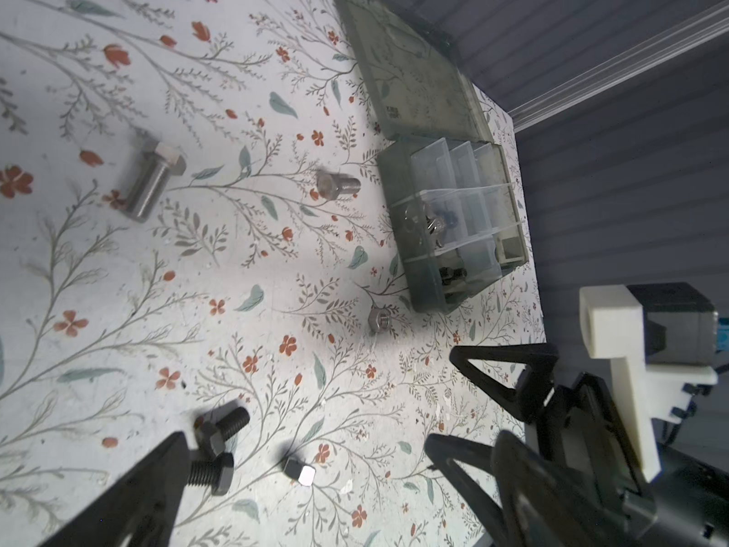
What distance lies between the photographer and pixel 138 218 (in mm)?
186

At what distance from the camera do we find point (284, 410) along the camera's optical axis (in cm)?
25.1

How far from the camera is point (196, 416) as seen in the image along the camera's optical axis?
204 mm

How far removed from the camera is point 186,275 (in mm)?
211

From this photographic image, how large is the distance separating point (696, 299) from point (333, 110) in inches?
12.68

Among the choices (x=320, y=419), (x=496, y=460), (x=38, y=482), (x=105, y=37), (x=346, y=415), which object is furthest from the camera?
(x=346, y=415)

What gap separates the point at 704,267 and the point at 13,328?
0.891 meters

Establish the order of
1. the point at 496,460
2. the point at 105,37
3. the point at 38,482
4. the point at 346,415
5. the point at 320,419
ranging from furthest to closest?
1. the point at 346,415
2. the point at 320,419
3. the point at 105,37
4. the point at 38,482
5. the point at 496,460

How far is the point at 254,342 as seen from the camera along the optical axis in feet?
0.790

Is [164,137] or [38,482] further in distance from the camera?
[164,137]

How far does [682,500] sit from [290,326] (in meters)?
0.262

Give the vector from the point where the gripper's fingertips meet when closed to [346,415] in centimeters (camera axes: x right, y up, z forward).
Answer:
(-1.0, -7.7, 20.2)

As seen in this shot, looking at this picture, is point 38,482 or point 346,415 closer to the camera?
point 38,482

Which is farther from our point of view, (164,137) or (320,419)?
(320,419)

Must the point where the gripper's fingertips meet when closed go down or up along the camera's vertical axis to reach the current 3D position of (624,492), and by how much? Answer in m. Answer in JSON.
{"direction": "down", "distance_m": 0.051}

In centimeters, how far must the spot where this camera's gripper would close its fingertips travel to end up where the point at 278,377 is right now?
17.2

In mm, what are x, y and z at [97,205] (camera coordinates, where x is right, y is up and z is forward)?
(-168, 40, 180)

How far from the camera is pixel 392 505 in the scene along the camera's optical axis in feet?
1.056

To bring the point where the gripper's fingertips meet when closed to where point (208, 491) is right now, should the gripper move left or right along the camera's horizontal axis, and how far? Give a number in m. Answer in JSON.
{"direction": "left", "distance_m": 0.099}

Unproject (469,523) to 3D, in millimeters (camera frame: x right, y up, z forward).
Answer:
(134, -304, 410)

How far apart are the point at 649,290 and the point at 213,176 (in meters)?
0.286

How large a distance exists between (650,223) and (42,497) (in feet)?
2.910

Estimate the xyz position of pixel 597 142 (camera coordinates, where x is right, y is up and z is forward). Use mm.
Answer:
(495, 261, 700)

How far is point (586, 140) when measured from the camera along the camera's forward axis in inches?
28.14

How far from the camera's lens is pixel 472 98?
573mm

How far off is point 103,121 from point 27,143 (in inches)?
1.65

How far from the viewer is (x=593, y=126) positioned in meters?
0.706
